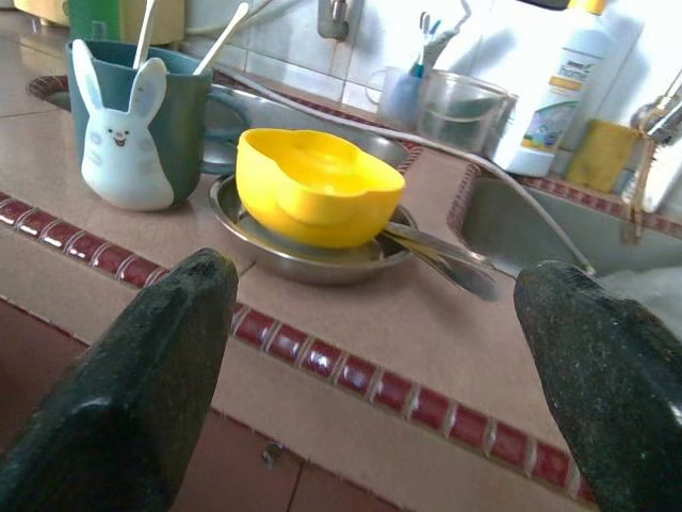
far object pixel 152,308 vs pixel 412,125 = Pixel 412,125
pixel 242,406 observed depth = 24.3 centimeters
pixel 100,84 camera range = 23.4 centimeters
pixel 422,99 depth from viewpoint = 61.0 centimeters
